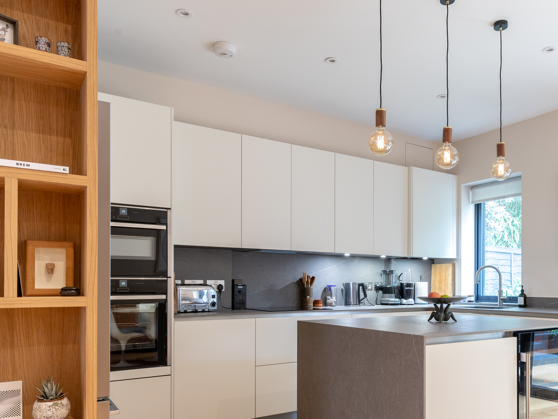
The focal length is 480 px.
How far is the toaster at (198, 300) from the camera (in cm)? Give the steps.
Edges: (175, 298), (217, 298)
Actual span ≈ 30.9 cm
Apparent span = 217 − 175 = 42 px
Distance from the camera = focal length × actual span ÷ apparent span = 480 × 30.9 ÷ 42 = 353.1 cm
